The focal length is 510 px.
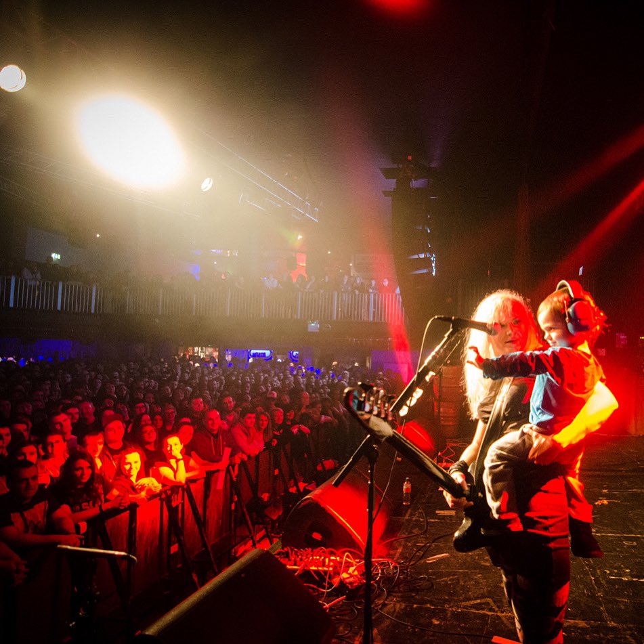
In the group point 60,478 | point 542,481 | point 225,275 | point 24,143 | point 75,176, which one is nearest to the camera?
point 542,481

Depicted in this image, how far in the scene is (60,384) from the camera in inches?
392

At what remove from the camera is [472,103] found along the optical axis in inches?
216

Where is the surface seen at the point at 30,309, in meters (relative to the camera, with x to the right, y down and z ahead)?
(-9.02, -0.40, 15.75)

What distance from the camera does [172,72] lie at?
6195 mm

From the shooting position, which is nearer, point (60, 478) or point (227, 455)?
point (60, 478)

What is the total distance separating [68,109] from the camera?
24.1 ft

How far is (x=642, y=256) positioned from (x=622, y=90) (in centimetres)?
605

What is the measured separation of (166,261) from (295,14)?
21425 millimetres

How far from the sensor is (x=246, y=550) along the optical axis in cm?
593

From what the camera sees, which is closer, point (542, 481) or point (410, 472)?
point (542, 481)

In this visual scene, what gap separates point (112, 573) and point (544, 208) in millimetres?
6775

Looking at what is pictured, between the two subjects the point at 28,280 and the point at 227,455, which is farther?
the point at 28,280

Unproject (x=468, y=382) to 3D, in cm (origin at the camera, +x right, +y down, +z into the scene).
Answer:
(78, 32, 270)

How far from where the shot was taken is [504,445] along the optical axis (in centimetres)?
206

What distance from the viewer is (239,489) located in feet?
18.8

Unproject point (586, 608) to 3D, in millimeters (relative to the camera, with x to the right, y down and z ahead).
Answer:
(1779, 1929, 3432)

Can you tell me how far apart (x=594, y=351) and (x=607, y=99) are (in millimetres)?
7934

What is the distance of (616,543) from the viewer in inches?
182

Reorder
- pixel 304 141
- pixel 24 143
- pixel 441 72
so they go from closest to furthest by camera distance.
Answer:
pixel 441 72
pixel 304 141
pixel 24 143

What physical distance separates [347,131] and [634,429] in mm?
9569

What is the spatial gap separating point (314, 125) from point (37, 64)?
3351 millimetres

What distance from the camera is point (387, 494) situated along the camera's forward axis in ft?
20.7
